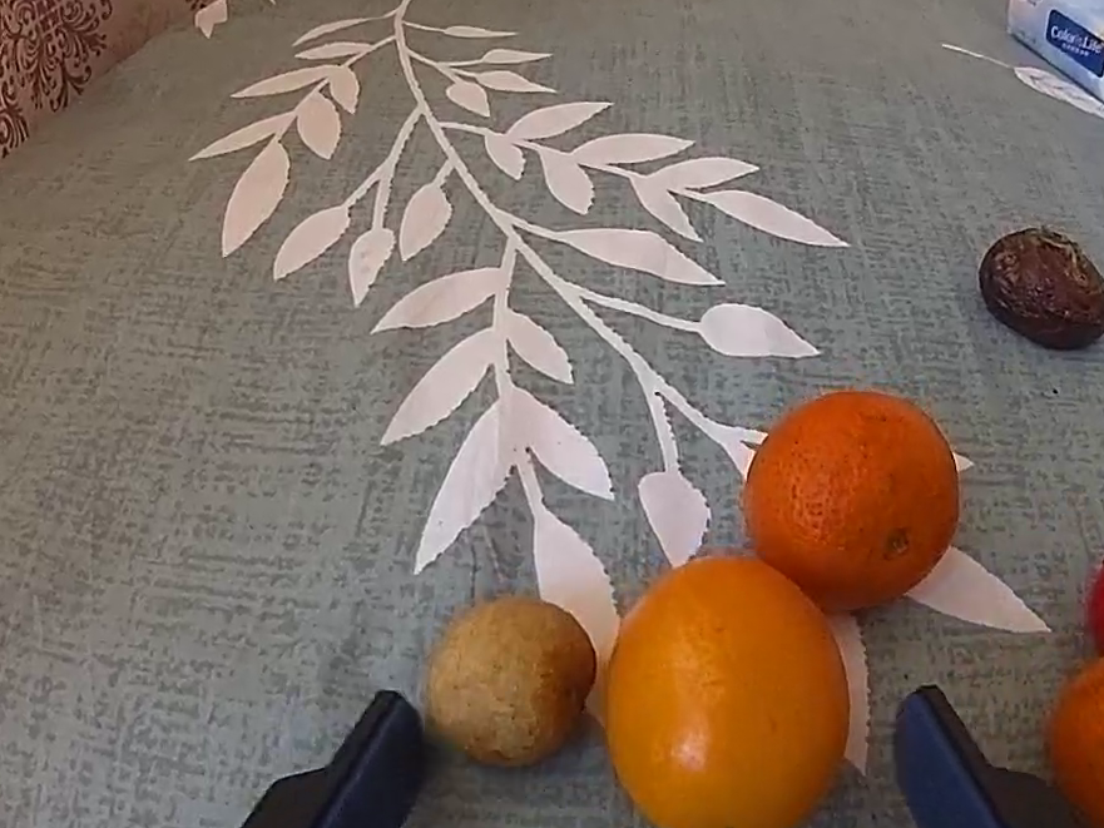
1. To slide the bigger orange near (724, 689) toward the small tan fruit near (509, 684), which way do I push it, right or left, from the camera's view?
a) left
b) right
a
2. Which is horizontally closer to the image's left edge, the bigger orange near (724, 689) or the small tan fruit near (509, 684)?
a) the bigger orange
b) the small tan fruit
b
